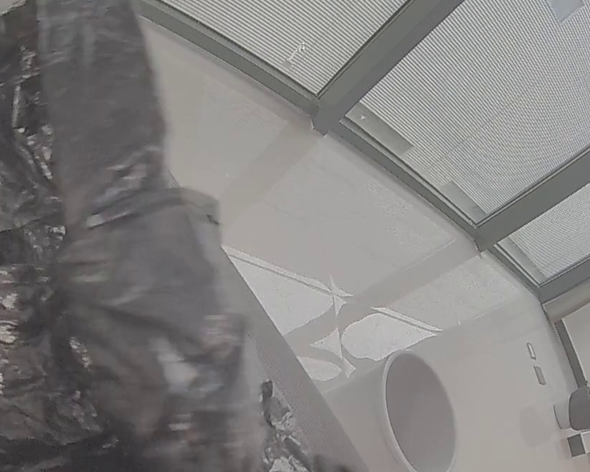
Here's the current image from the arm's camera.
Prompt: Which one is closer to the lens, the surface at (463,296) or the surface at (334,209), in this image?
Response: the surface at (334,209)

Prompt: i need the depth for the surface at (554,103)
Measure in feet.
Response: approximately 5.2 feet

Prompt: Tell me the distance from the viewpoint to the surface at (285,114). Measure in feet.
Response: approximately 4.5 feet

Prompt: How much more remote from the camera is the surface at (388,149) than the surface at (169,100), in feet?
Response: approximately 2.5 feet

Prompt: What's the camera's distance to the surface at (408,121), in feet?
Response: approximately 5.3 feet

